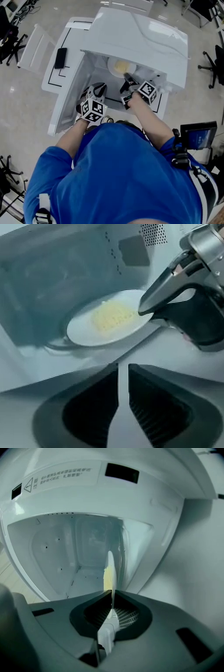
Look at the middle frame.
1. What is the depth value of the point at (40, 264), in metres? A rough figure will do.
0.33 metres
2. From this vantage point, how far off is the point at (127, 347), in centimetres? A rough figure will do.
23 centimetres
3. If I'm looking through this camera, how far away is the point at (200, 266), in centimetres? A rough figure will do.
14 centimetres
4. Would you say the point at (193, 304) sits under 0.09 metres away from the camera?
No
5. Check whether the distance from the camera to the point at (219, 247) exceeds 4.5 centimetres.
Yes
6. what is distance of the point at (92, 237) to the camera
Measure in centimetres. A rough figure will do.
36 centimetres
